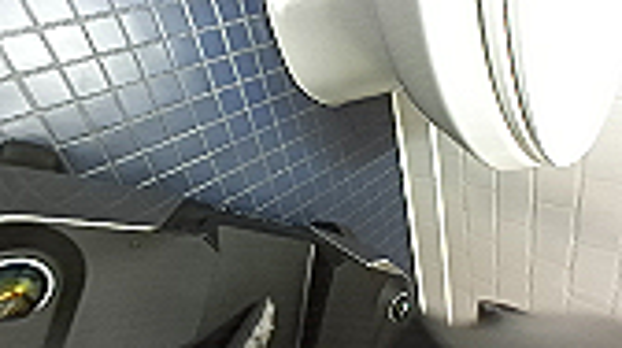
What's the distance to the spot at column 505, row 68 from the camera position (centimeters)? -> 32.4
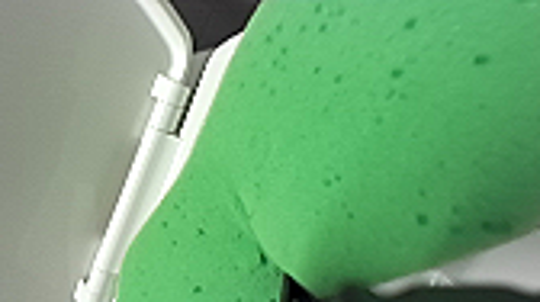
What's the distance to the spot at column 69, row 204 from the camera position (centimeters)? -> 21.5
